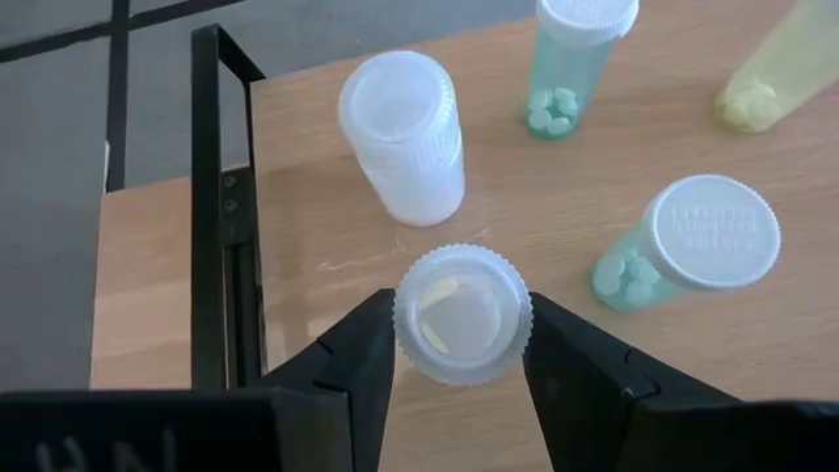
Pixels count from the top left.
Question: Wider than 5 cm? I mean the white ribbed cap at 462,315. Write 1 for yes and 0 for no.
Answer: 0

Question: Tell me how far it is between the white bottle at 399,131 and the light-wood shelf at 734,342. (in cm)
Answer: 13.0

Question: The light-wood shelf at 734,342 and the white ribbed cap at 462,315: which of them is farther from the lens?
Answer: light-wood shelf

